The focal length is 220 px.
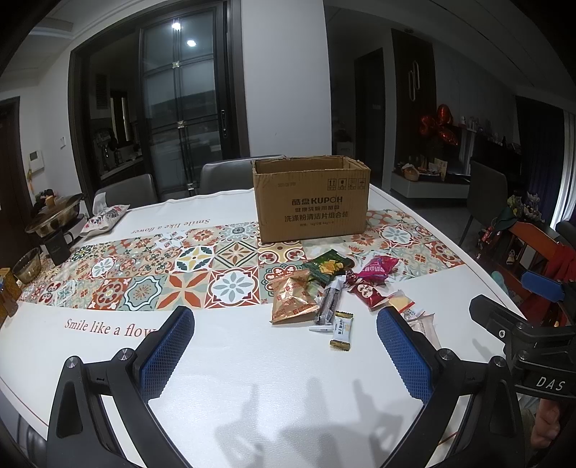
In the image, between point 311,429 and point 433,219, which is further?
point 433,219

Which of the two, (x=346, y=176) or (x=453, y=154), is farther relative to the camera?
(x=453, y=154)

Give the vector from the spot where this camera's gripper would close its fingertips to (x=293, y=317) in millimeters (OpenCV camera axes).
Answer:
(12, 65, 163)

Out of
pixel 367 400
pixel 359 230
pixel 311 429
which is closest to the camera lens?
pixel 311 429

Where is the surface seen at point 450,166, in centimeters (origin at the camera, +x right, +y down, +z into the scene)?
(234.5, -110.7, 235.2)

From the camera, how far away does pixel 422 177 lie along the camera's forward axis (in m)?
2.110

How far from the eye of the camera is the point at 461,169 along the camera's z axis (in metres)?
2.413

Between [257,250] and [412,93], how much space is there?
2.763 meters

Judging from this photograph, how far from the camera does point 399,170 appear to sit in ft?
7.562

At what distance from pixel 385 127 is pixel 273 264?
113.28 inches

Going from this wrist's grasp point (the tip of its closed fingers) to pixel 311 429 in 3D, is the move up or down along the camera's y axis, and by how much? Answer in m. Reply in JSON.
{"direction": "down", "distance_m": 0.153}

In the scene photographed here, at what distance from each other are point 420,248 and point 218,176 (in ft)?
2.479

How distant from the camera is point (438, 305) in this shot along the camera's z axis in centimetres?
28.6

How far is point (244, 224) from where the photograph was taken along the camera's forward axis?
21.98 inches

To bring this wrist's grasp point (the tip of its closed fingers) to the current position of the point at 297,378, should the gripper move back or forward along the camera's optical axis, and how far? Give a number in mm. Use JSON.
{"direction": "forward", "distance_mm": 91}

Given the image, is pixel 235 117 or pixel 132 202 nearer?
pixel 132 202

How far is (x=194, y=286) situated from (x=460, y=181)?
3.248 m

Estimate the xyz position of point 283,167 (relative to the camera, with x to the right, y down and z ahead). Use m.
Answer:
(-0.003, -0.190, 0.525)

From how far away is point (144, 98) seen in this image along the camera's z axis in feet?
3.823

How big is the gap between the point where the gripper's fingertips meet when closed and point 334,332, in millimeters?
168

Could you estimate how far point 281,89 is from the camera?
123.9cm

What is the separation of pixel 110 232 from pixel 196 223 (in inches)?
14.27

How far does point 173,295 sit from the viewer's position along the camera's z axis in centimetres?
34.5

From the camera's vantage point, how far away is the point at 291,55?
3.621 feet

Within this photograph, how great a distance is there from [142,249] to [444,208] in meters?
3.169

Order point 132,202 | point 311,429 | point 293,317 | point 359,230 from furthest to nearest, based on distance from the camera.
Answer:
point 132,202, point 359,230, point 293,317, point 311,429

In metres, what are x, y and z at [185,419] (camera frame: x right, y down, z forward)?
(-0.110, 0.194, 0.170)
